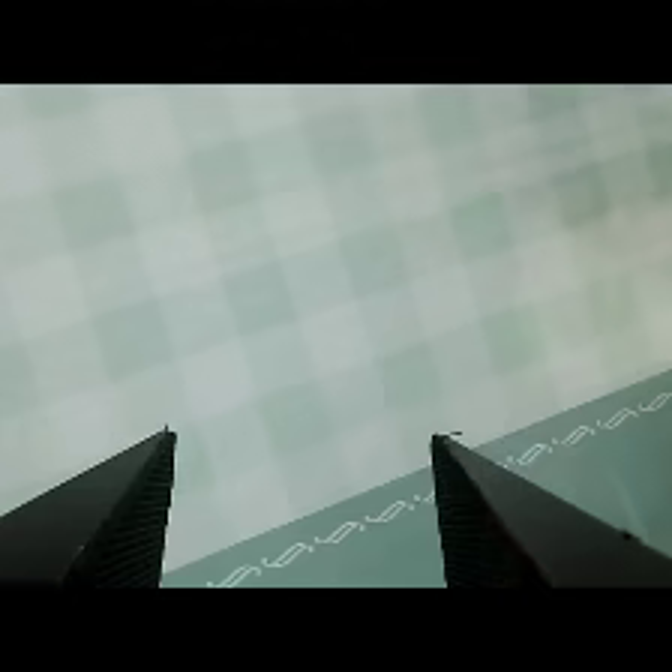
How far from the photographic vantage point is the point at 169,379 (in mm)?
427

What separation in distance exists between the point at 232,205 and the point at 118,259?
0.076 metres

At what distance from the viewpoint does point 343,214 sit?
1.494 ft

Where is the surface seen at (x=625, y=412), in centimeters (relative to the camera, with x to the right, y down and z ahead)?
(21.5, 4.5, 49.6)

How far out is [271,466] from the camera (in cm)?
43.8

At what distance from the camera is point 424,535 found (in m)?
0.458

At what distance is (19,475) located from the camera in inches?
15.95

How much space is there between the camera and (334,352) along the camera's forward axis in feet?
1.478

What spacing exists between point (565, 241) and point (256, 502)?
27.0 centimetres

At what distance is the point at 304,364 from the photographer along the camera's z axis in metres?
0.446

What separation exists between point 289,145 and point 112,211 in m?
0.116

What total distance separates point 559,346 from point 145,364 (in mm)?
272

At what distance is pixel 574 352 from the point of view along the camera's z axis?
1.604 ft

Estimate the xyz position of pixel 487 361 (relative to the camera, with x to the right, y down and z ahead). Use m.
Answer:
(0.114, 0.009, 0.474)

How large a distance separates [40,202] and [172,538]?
0.687 ft

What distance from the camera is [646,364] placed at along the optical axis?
502mm

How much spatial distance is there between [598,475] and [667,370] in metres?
0.091

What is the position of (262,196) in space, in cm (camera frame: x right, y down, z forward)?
(-3.1, -9.3, 44.4)
